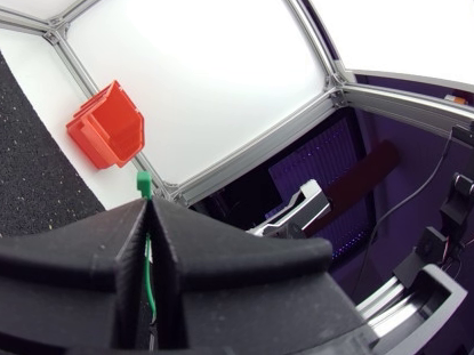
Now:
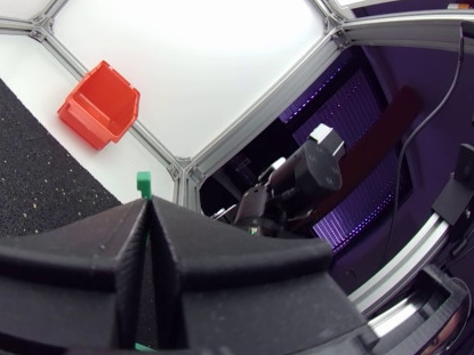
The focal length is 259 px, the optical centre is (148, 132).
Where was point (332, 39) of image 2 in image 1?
[330, 97]
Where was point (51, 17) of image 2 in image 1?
[68, 22]
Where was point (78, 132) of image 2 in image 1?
[84, 151]
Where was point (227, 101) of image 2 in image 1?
[222, 137]
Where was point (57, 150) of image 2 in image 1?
[68, 168]
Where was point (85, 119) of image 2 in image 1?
[95, 140]
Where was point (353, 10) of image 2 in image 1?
[356, 75]
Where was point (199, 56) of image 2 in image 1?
[204, 91]
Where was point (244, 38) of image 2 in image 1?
[250, 82]
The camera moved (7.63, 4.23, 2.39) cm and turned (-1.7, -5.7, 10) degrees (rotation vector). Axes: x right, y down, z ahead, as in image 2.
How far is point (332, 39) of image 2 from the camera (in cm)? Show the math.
In image 1: (330, 97)
Lens distortion: too large to triangulate
Depth ~ 64.5 cm
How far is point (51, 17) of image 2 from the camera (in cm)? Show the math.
In image 1: (68, 22)
Lens distortion: too large to triangulate
Depth ~ 77.3 cm
